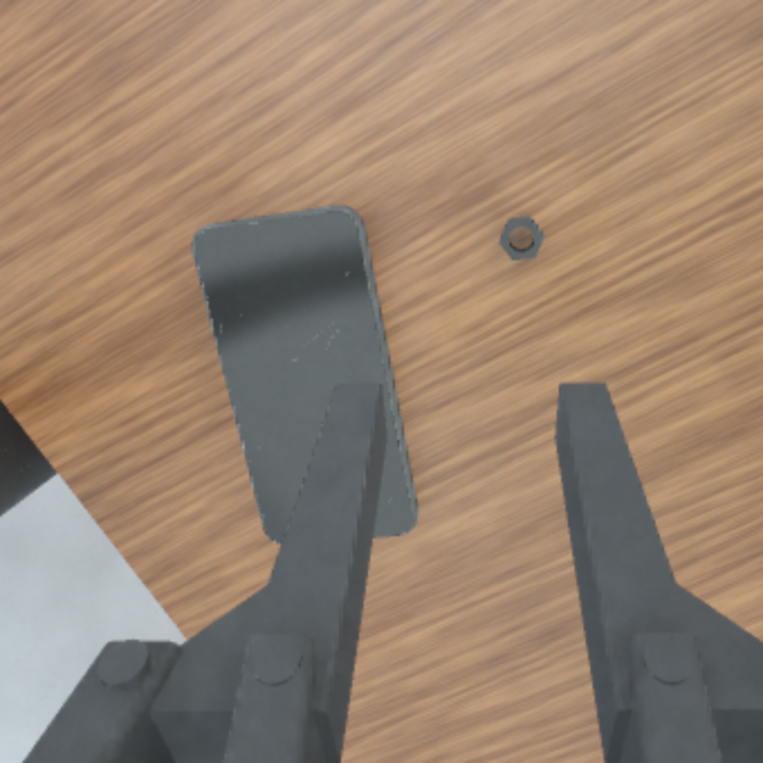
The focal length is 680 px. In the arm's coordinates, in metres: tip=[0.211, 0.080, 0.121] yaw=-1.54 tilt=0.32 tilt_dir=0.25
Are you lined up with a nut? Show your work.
Nut: pixel (515, 250)
Going straight down, the gripper lands at: (500, 241)
Error right in the image ≈ 0.006 m
Error up in the image ≈ -0.003 m
Image right, in the arm's axes = (cos(yaw), sin(yaw)) = (cos(-1.54), sin(-1.54)) = (0.031, -1.000)
Image up, in the arm's axes = (-sin(yaw), cos(yaw)) = (1.000, 0.031)
Move = error right * image right + error up * image up = 0.006 * (0.031, -1.000) + (-0.003) * (1.000, 0.031) = (-0.003, -0.006) m
New position = tip + move = (0.211, 0.080) + (-0.003, -0.006) = (0.208, 0.074) m
Length of the move = sqrt((-0.003)^2 + (-0.006)^2) = 0.007 m
Lined up (within 0.02 m)? 0.007 < 0.02, so yes
